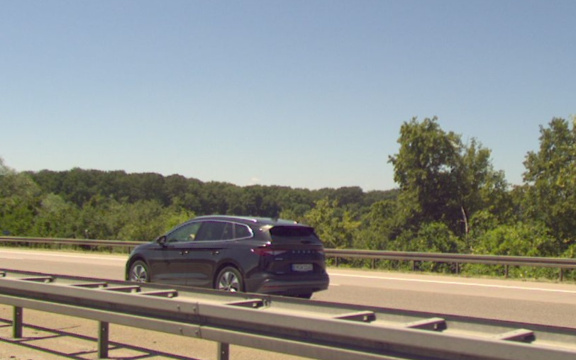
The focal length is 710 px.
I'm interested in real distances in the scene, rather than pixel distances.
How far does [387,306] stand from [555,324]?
3.07 meters

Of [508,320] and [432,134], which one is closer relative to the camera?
[508,320]

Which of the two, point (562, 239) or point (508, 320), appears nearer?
point (508, 320)

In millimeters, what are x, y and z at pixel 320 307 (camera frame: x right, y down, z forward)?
(520, 1904, 10741)

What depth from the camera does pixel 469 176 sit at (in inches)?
1336

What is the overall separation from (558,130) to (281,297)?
842 inches

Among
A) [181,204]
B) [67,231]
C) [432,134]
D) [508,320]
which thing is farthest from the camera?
[67,231]

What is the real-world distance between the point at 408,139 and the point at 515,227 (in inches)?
258

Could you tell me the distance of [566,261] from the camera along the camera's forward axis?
72.1 feet

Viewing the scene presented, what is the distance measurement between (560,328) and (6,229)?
52.0 metres

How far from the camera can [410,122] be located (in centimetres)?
3308

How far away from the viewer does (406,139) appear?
3303 cm

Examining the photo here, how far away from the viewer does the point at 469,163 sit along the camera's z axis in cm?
3390

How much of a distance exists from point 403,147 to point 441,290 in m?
22.0

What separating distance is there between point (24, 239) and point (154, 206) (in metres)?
14.4

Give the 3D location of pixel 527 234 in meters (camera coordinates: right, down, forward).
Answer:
(9.72, 2.11, 27.82)

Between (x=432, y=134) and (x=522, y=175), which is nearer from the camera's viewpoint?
(x=522, y=175)

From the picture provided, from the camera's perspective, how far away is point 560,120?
96.2ft

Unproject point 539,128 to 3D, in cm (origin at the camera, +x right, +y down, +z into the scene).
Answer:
(1066, -213, 2910)

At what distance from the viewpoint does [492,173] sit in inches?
1272

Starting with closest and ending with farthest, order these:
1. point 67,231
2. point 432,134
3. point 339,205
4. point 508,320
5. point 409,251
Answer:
point 409,251, point 508,320, point 432,134, point 339,205, point 67,231

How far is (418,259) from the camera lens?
10.2 meters

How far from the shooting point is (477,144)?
1335 inches
